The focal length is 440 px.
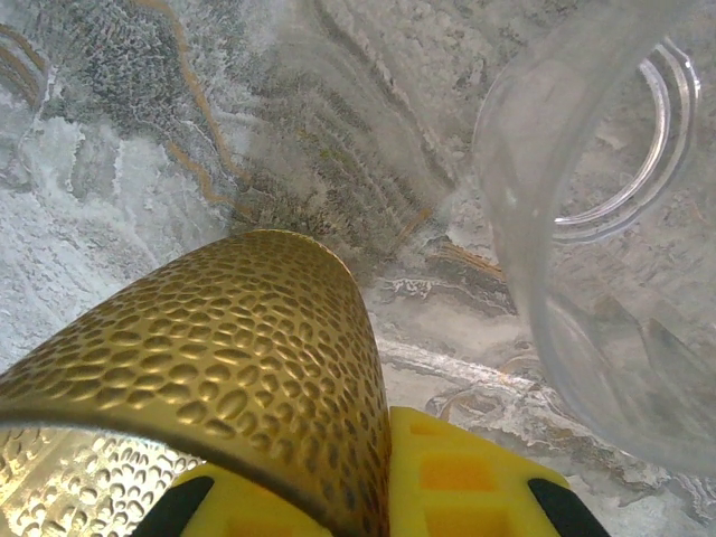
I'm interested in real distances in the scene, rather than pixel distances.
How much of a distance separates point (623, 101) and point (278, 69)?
91mm

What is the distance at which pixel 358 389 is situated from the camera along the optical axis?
0.07 meters

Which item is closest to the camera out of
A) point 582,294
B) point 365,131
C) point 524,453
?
point 365,131

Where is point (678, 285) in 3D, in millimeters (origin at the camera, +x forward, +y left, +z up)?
(137, -99, -5)

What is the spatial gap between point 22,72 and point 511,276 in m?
0.15

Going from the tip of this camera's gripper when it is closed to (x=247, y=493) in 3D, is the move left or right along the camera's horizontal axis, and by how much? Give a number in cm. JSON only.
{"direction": "left", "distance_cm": 1.7}

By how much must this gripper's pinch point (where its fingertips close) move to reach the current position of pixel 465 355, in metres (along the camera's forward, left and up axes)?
(0.056, -0.033, 0.006)

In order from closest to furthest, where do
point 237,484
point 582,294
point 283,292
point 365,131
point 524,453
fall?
point 237,484
point 283,292
point 365,131
point 582,294
point 524,453

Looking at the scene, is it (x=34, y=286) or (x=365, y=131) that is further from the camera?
(x=34, y=286)

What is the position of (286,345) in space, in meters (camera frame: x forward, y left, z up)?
(0.070, 0.012, -0.012)

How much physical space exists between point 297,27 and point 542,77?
0.208ft

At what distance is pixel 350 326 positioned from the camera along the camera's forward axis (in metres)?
0.09

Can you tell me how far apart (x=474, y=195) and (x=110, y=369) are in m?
0.10

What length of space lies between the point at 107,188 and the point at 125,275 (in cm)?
2.8

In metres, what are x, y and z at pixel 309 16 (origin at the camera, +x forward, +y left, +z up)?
(0.107, 0.013, 0.062)

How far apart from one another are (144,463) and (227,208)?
6.9cm

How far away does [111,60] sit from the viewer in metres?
0.11

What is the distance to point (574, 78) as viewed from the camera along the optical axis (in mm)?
112

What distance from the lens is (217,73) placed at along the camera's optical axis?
0.369ft

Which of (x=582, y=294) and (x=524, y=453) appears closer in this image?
(x=582, y=294)

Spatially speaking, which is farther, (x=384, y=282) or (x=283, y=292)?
(x=384, y=282)

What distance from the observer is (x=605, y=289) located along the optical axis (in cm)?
13.8

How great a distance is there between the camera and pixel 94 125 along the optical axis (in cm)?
11.9

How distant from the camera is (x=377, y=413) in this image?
7.6 cm

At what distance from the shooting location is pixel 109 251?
0.13 m

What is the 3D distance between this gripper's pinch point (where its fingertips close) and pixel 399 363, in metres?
0.06

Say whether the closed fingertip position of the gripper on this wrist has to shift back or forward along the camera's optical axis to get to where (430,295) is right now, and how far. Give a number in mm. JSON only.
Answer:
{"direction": "forward", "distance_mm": 47}
